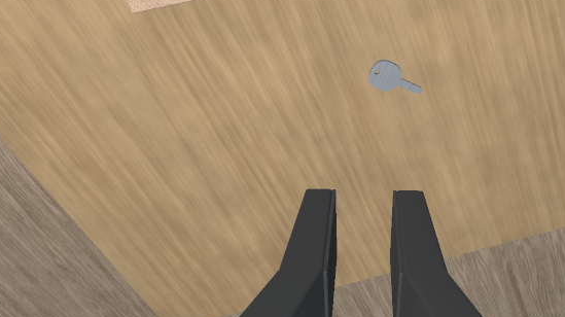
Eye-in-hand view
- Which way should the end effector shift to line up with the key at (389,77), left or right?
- right
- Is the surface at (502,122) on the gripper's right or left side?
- right
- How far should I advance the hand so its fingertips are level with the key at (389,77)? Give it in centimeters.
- approx. 32.1 centimeters
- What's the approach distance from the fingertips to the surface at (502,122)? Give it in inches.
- approx. 12.8 inches
